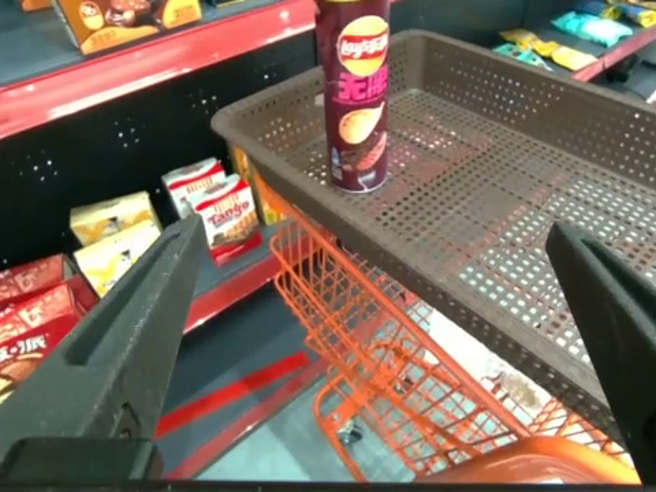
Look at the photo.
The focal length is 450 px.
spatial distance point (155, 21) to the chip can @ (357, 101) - 24.4cm
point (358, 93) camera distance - 43.1cm
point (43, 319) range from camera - 61.3cm
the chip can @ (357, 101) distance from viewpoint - 43.7cm
